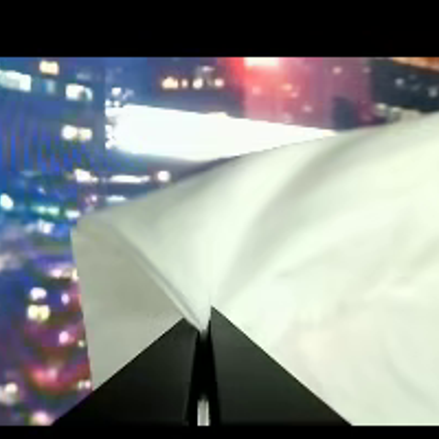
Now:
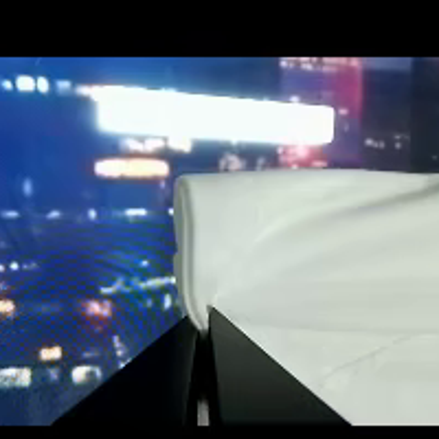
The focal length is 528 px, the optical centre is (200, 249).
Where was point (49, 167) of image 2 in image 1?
out of view
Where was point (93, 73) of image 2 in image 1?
out of view
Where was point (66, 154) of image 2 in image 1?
out of view
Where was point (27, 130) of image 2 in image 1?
out of view
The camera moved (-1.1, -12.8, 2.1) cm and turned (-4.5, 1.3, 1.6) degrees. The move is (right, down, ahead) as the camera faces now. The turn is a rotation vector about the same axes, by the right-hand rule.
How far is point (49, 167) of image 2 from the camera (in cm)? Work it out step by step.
Match in image 1: out of view, so can't triangulate
Depth by eye ≈ 16.7 cm
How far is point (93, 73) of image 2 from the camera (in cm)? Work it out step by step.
Match in image 1: out of view, so can't triangulate
Depth by eye ≈ 16.7 cm
